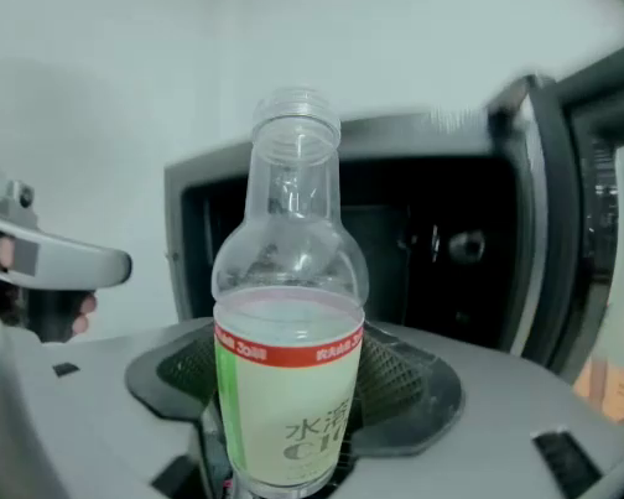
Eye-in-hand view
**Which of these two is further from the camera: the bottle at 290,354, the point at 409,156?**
the point at 409,156

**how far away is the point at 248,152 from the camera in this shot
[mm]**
roughly 145 millimeters

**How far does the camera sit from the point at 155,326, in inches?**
roughly 17.3 inches

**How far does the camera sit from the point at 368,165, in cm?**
roughly 13.0 centimeters

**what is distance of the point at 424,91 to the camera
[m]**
roughly 0.350 meters

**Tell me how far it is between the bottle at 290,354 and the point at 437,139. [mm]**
roughly 155 millimeters

